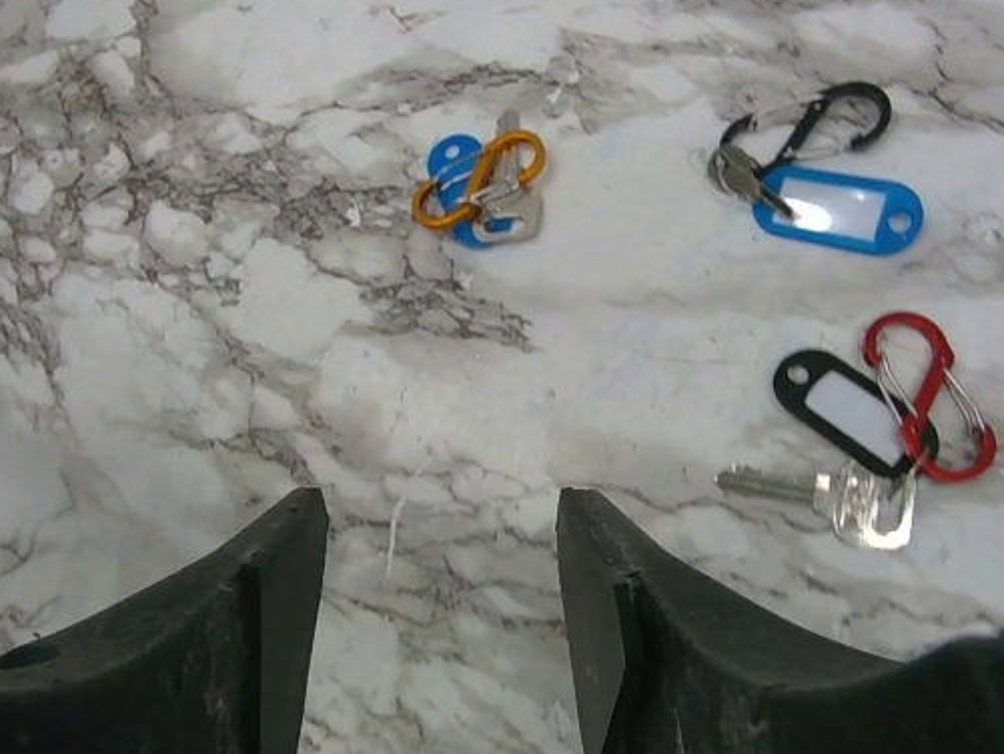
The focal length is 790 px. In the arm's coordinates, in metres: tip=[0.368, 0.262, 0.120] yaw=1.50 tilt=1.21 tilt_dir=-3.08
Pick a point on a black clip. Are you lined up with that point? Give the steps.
Black clip: at (808, 121)
Spot straight below the gripper: (561, 561)
Offset right in the picture ≈ 0.088 m
Offset up in the picture ≈ 0.131 m
Picture right, in the arm's axes = (cos(yaw), sin(yaw)) = (cos(1.50), sin(1.50)) = (0.071, 0.997)
Picture up, in the arm's axes = (-sin(yaw), cos(yaw)) = (-0.997, 0.071)
Move = offset right · picture right + offset up · picture up = 0.088 · (0.071, 0.997) + 0.131 · (-0.997, 0.071) = (-0.124, 0.097) m
Target = tip + move = (0.368, 0.262) + (-0.124, 0.097) = (0.244, 0.359) m
Length of the move = √((-0.124)² + 0.097²) = 0.157 m
Lined up (within 0.02 m)? 0.157 ≥ 0.02, so no
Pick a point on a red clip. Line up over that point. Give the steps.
Red clip: at (926, 396)
Spot straight below the gripper: (561, 561)
Offset right in the picture ≈ 0.107 m
Offset up in the picture ≈ 0.039 m
Picture right, in the arm's axes = (cos(yaw), sin(yaw)) = (cos(1.50), sin(1.50)) = (0.071, 0.997)
Picture up, in the arm's axes = (-sin(yaw), cos(yaw)) = (-0.997, 0.071)
Move = offset right · picture right + offset up · picture up = 0.107 · (0.071, 0.997) + 0.039 · (-0.997, 0.071) = (-0.031, 0.109) m
Target = tip + move = (0.368, 0.262) + (-0.031, 0.109) = (0.337, 0.371) m
Length of the move = √((-0.031)² + 0.109²) = 0.113 m
Lined up before moving (within 0.02 m)? 0.113 ≥ 0.02, so no
